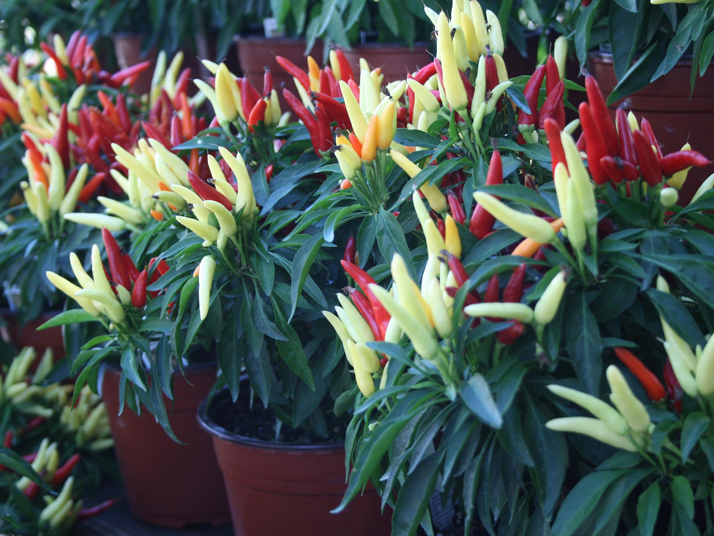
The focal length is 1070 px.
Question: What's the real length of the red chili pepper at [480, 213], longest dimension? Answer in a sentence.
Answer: Taking its longest dimension, the red chili pepper at [480, 213] measures about 4.6 cm.

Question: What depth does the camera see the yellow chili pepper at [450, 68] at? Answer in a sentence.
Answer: The yellow chili pepper at [450, 68] is at a depth of 56.0 cm.

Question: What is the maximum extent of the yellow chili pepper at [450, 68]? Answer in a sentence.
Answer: Taking its longest dimension, the yellow chili pepper at [450, 68] measures about 5.5 cm.

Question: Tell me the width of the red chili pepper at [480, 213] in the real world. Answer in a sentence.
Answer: A grasp on the red chili pepper at [480, 213] requires a jaw opening of about 1.1 cm.

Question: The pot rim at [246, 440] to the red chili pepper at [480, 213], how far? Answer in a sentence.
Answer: The 3D distance between the pot rim at [246, 440] and the red chili pepper at [480, 213] comes to 25.3 cm.

